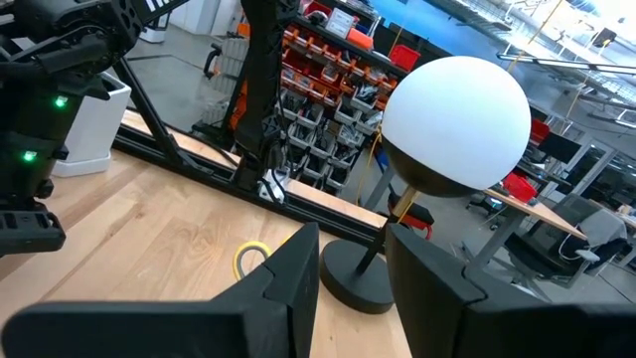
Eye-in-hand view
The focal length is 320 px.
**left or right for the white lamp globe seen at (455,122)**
Right.

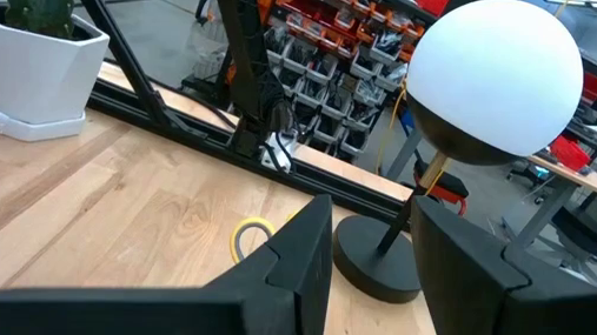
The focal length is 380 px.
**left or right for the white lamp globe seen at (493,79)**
Right.

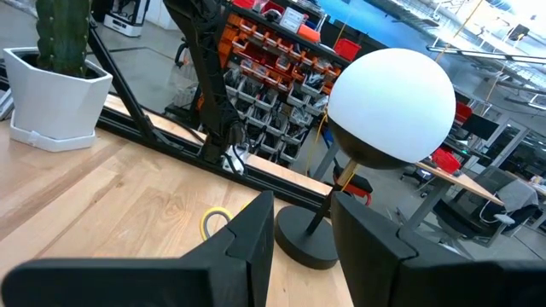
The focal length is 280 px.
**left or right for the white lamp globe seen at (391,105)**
Right.

